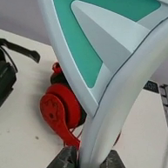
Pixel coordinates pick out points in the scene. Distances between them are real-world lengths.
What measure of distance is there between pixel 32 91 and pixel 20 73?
40 mm

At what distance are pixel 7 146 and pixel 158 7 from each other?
19.74 inches

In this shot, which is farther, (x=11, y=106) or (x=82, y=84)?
(x=11, y=106)

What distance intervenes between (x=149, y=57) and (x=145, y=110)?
2.456ft

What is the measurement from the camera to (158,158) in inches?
31.25

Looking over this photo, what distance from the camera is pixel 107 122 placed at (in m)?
0.120

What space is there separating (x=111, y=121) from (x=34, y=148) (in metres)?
0.506

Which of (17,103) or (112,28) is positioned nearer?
(112,28)

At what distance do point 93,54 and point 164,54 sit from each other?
0.024m

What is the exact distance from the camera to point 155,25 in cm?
11.7

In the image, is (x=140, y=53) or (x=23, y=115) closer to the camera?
(x=140, y=53)

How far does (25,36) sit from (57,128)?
0.732 ft

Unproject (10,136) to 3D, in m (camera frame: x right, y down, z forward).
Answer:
(-0.125, 0.090, 0.589)

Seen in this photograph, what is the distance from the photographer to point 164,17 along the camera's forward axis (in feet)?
0.383

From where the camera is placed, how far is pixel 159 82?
961mm

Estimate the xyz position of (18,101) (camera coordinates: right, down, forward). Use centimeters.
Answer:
(-11.9, 3.3, 63.3)

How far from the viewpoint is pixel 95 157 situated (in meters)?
0.122

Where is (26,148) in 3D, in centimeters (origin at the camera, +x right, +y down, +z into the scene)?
(-10.0, 11.3, 59.5)

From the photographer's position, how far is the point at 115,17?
0.384 feet

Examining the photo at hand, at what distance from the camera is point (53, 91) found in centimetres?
61.2

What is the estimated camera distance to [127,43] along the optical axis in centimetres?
11.6
